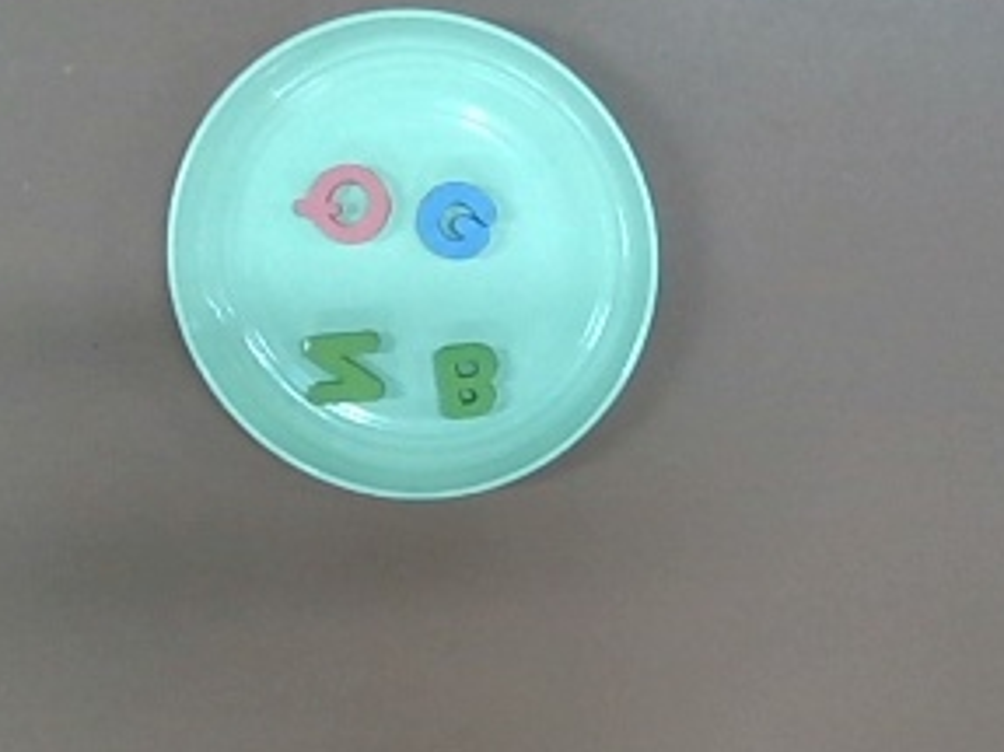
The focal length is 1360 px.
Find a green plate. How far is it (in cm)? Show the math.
Position in the image: (411, 222)
Edges: (169, 255), (655, 255)
Span in pixels = 655 − 169 = 486 px
Actual span ≈ 19.7 cm
Depth = focal length × actual span / span in pixels = 1360 × 19.7 / 486 = 55.1 cm
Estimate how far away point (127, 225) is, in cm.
57.0
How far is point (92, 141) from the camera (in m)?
0.562
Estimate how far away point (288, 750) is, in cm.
62.4
